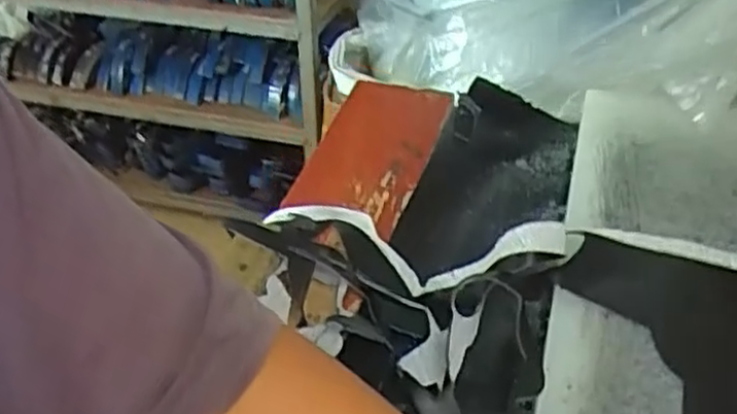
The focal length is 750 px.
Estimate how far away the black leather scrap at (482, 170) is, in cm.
71.3
